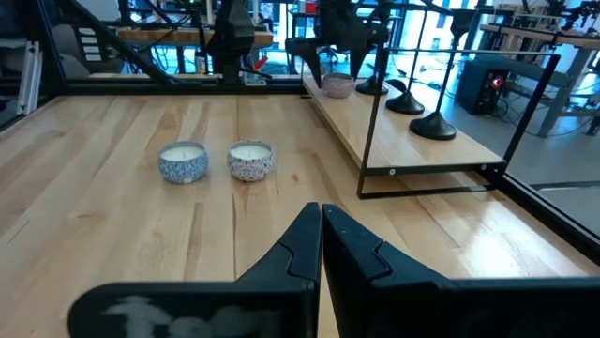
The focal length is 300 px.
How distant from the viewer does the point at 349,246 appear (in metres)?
0.07

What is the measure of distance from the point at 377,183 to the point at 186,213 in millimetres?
245

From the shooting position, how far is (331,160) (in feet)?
1.54

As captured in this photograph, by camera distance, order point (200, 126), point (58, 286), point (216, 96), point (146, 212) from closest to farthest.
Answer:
point (58, 286), point (146, 212), point (200, 126), point (216, 96)

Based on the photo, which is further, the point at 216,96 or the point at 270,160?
the point at 216,96

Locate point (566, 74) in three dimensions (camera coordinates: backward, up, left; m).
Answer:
(-2.828, 0.892, -2.516)

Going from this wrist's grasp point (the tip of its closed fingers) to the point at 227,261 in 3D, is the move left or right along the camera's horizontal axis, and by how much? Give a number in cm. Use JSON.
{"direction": "left", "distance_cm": 7.7}

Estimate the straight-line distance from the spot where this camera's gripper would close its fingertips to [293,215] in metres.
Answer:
0.24

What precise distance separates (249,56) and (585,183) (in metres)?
2.71

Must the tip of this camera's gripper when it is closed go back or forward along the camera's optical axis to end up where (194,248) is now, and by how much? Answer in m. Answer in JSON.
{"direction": "forward", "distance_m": 0.187}

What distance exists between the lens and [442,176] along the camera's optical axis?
0.45 metres

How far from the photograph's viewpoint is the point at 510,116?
3.15 metres

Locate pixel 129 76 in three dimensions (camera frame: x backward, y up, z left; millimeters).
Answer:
(-725, 223, 404)

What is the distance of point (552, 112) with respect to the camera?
114.36 inches

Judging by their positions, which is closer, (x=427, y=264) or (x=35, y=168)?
(x=427, y=264)

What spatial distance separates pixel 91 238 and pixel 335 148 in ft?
1.15

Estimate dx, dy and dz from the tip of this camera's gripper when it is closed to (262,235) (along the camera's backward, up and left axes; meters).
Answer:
(-0.209, -0.049, 0.049)

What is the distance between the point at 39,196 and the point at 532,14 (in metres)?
3.86

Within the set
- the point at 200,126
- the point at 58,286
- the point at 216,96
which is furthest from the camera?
the point at 216,96

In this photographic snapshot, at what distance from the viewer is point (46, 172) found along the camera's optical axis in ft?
1.30

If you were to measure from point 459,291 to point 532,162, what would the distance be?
10.052ft

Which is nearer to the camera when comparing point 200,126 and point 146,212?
point 146,212

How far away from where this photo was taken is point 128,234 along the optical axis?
30.8 centimetres

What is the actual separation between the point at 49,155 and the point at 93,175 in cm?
10.0

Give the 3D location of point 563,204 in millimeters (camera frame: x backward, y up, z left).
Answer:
(-1952, -222, -1720)

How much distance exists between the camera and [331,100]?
57.9 centimetres

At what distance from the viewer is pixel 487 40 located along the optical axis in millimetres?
3413
